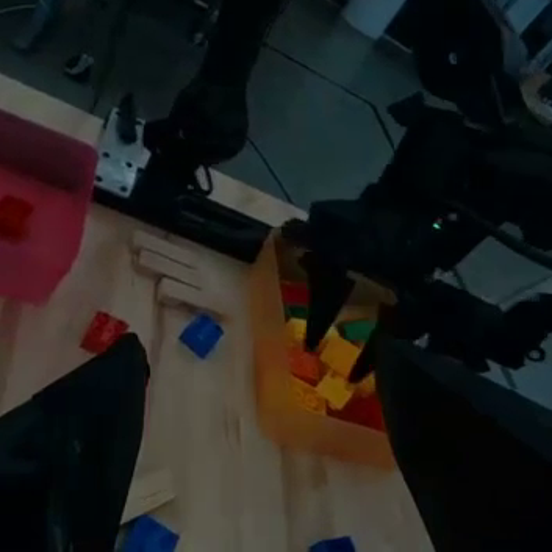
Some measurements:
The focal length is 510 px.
how far ahead along the gripper direction is the yellow brick near <332, 388>
Answer in a sentence.
The gripper's remaining advance to be level with the yellow brick near <332, 388> is 34.6 cm.
Does the end effector need a leftward or rightward shift to align with the yellow brick near <332, 388>? Answer in a sentence.
To line up with the yellow brick near <332, 388>, the gripper must shift right.
Is the blue brick near <199, 338> on the gripper's right or left side? Answer in a sentence.
With respect to the fingers, the blue brick near <199, 338> is located on the left.
Compute the distance along the gripper's forward axis from the finger tips to the blue brick near <199, 338>. Answer in a sentence.
Counting only the direction the gripper points, the blue brick near <199, 338> is ahead of the jaw tips by 35.2 cm.
